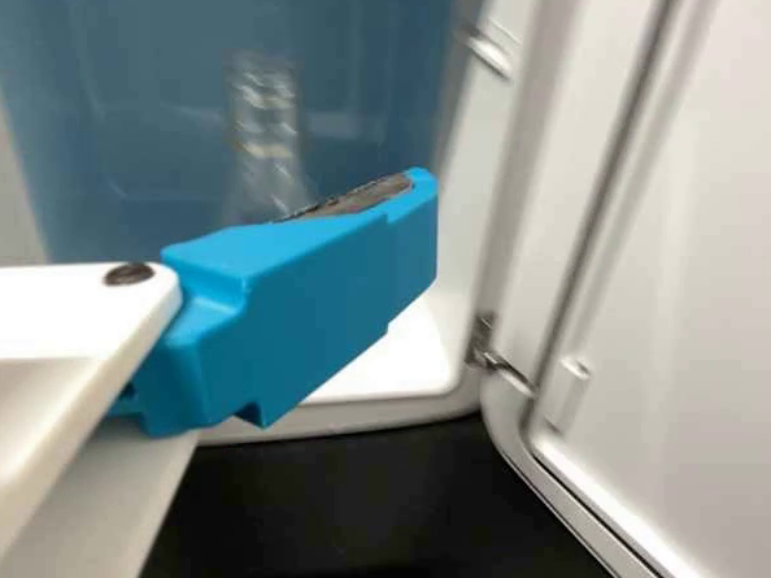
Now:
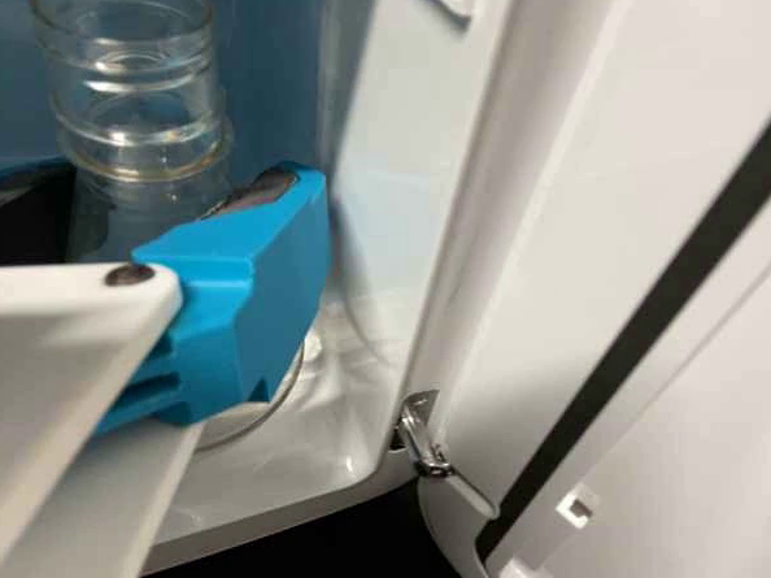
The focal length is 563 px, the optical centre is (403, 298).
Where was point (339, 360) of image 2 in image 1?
[436, 317]
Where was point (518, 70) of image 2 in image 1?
[532, 104]
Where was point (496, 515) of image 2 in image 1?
[533, 392]
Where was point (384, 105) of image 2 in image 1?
[472, 137]
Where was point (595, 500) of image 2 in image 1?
[588, 360]
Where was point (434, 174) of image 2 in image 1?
[494, 162]
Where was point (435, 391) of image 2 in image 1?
[496, 317]
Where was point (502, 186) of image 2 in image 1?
[528, 164]
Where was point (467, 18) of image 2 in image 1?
[509, 83]
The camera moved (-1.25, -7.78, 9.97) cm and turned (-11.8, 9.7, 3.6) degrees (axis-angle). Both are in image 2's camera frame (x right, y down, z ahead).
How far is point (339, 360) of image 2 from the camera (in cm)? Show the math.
Match in image 1: (436, 317)
Lens distortion: small
With the camera's turn undone = (436, 317) rotated by (11.8, -9.7, -3.6) degrees = (337, 201)
Parallax in y = 201 - 360 = -159 px
Pixels from centre = 201 - 298 = -97 px
Depth = (focal length * move down - pixels from centre * move ahead) / parallax = (563 * (-7.78) - (-97) * 9.97) / (-159) = (-4380.14 - (-967.09)) / (-159) = -3413.05 / (-159) = 21.5 cm
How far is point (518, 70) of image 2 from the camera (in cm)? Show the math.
Match in image 1: (532, 104)
Lens distortion: small
With the camera's turn undone = (532, 104) rotated by (11.8, -9.7, -3.6) degrees = (425, -37)
Parallax in y = -37 - 70 = -107 px
Pixels from centre = -37 - 298 = -335 px
Depth = (focal length * move down - pixels from centre * move ahead) / parallax = (563 * (-7.78) - (-335) * 9.97) / (-107) = (-4380.14 - (-3339.95)) / (-107) = -1040.19 / (-107) = 9.7 cm
